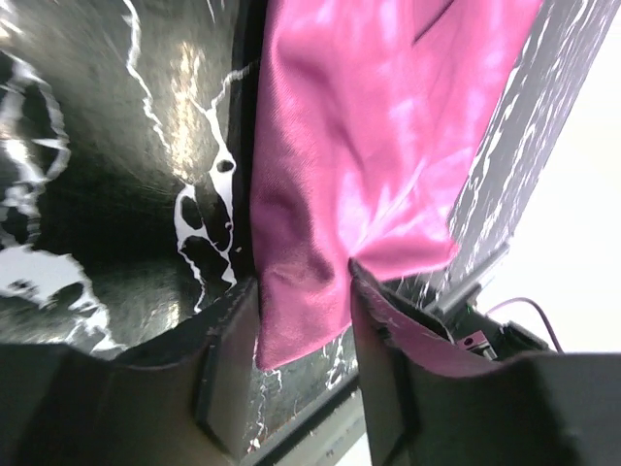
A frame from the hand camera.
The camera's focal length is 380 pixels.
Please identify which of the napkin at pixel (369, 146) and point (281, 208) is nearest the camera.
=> Point (281, 208), I think.
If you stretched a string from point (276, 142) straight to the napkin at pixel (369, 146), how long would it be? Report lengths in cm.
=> About 6.0 centimetres apart.
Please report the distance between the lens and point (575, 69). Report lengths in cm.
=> About 52.9 centimetres from the camera.
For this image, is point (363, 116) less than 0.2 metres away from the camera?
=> yes
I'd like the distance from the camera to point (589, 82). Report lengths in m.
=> About 0.645 metres.
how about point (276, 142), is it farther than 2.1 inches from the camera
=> yes
